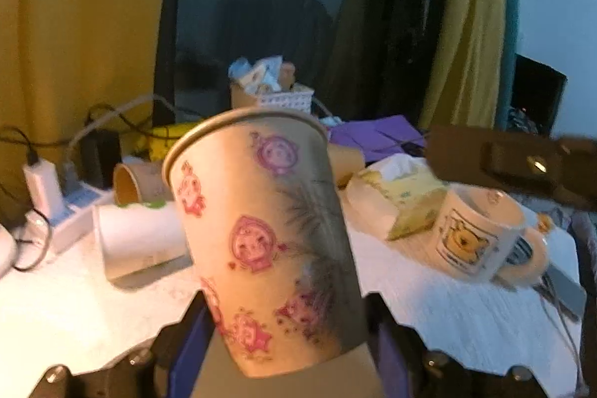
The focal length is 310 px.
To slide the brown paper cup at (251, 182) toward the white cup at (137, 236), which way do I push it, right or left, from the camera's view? Left
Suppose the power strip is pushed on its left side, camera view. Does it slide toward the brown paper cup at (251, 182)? Yes
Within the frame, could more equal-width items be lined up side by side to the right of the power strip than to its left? Yes
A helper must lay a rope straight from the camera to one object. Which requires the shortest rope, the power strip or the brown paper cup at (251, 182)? The brown paper cup
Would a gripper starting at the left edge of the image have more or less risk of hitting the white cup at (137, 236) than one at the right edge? More
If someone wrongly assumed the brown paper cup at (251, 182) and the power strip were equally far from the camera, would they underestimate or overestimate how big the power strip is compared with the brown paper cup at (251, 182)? Underestimate
